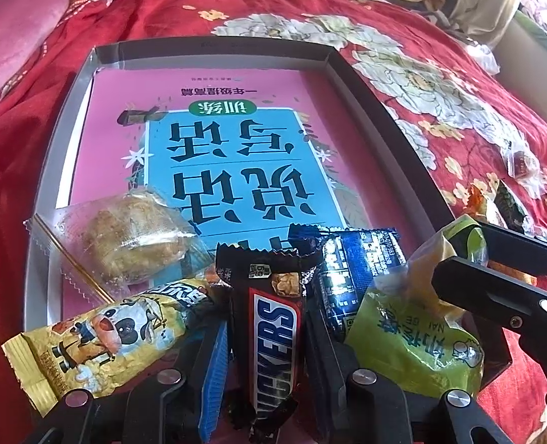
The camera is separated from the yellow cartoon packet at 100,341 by 8.5 cm.
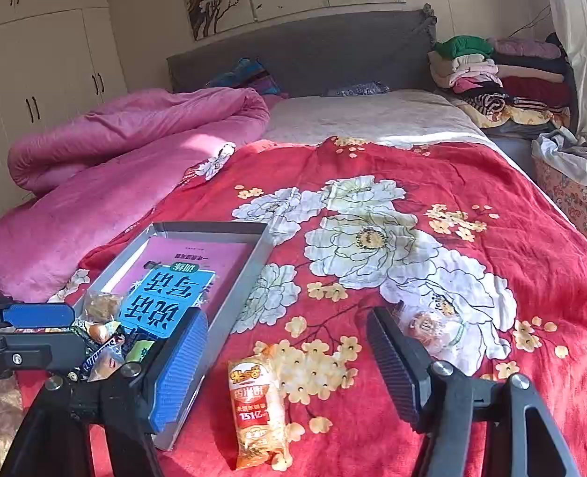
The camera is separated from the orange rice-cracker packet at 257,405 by 18.8 cm.
